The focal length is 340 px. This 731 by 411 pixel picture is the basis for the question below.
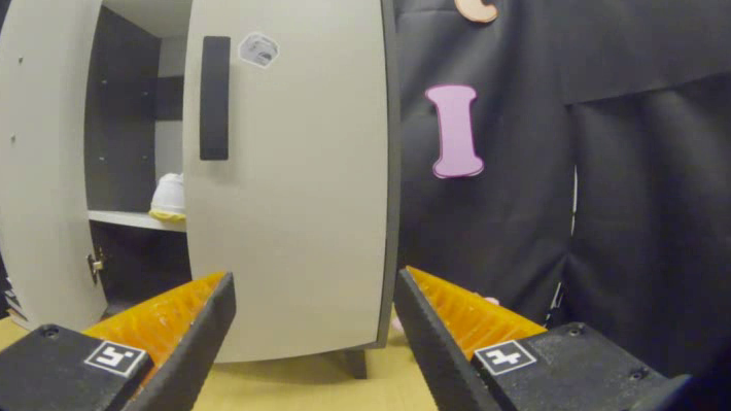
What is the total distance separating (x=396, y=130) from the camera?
16.52 inches

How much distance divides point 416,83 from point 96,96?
827 millimetres

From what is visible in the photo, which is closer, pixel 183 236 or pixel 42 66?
pixel 42 66

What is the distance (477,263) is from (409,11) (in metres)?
0.92

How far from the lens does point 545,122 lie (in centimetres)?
92.1

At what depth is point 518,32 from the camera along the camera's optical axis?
0.89 meters

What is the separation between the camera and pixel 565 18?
785 millimetres

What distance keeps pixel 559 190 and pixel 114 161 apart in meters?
1.20

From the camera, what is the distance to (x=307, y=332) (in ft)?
1.41

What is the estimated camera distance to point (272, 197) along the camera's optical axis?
38.1cm

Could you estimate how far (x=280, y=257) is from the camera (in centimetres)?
39.9

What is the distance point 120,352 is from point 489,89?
1054 mm

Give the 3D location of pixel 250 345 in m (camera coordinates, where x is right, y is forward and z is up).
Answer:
(-0.149, 0.410, -0.233)

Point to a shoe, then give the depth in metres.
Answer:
[169,194], 0.379 metres

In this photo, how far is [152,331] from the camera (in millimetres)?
89

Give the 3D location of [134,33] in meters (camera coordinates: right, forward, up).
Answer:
(-0.473, 0.465, 0.390)

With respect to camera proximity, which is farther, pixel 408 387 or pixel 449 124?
pixel 449 124

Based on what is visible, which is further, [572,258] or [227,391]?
[572,258]
